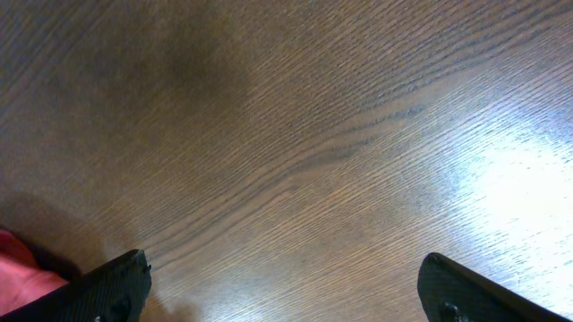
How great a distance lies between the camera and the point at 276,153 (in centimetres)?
20.2

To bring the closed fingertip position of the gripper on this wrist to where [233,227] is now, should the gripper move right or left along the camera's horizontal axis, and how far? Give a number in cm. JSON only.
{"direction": "left", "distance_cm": 3.9}

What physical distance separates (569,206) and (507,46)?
11.4cm

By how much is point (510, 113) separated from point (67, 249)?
1.168 ft

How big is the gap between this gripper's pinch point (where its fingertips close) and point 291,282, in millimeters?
152

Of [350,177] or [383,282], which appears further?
[383,282]

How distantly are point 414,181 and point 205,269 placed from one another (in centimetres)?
17.8

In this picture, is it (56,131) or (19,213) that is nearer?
(56,131)

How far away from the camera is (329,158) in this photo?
0.199m

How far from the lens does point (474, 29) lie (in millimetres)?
165

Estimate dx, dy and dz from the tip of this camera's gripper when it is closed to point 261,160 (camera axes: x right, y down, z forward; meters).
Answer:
(-0.015, -0.034, 0.111)

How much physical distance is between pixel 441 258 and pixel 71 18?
0.824ft

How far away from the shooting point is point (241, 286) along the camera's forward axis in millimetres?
241

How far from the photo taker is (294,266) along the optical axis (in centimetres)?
22.8

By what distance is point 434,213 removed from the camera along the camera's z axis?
0.658 ft

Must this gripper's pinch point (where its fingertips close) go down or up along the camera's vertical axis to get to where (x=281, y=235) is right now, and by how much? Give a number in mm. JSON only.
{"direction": "down", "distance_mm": 23}

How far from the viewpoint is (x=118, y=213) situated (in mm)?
235

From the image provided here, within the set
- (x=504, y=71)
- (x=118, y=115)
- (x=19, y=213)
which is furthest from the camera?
(x=19, y=213)

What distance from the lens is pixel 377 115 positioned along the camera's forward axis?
7.33 inches

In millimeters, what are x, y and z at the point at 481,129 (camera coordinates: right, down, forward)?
(124, -19, 181)

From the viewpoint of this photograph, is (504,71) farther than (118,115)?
No

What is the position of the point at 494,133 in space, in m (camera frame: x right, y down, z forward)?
(0.132, -0.016, 0.180)

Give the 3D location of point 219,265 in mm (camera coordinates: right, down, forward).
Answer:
(-52, 86, 237)

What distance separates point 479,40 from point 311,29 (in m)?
0.098

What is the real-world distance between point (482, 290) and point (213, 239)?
19.5 cm

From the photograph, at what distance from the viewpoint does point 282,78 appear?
7.36 inches

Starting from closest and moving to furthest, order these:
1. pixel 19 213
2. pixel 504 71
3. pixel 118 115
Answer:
pixel 504 71, pixel 118 115, pixel 19 213
